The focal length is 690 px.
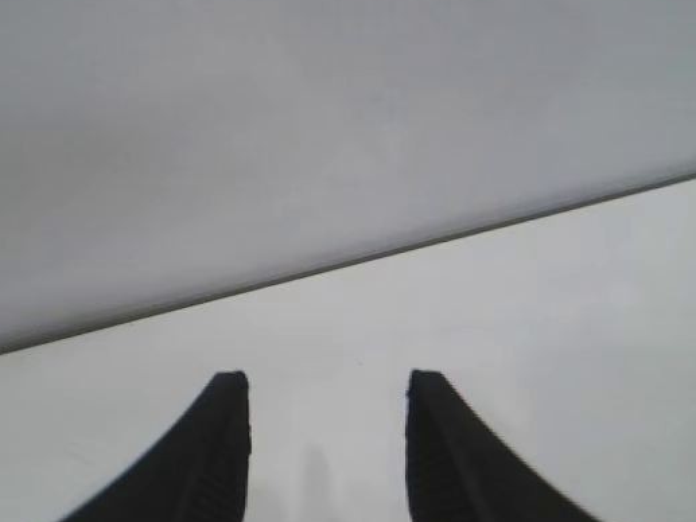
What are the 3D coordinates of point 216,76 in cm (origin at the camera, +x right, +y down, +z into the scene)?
(-4.1, -5.8, 21.7)

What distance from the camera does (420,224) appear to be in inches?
13.15

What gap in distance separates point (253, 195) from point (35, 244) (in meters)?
0.084

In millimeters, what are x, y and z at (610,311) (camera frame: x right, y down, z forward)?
(115, 22, 310)

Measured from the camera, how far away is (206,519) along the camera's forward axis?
8.6 centimetres

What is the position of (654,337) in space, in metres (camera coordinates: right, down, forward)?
(0.132, 0.033, 0.304)

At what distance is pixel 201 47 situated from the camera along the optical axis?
205 millimetres

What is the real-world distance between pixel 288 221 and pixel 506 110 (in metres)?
0.101

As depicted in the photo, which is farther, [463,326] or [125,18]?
[463,326]

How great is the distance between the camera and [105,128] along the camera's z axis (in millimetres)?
222

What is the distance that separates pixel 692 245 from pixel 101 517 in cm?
31.6

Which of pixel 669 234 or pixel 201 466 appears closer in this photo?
pixel 201 466

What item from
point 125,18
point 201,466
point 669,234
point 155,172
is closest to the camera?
point 201,466

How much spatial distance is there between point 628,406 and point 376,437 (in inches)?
4.10

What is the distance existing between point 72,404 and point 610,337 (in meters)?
0.228

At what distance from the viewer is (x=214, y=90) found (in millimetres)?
222

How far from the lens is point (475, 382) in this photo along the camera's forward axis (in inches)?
11.48

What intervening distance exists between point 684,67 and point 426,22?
0.439ft

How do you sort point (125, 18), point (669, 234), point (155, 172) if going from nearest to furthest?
point (125, 18) < point (155, 172) < point (669, 234)

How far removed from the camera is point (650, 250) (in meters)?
0.326

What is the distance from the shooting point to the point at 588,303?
12.26 inches

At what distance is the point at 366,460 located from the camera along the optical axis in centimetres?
27.5
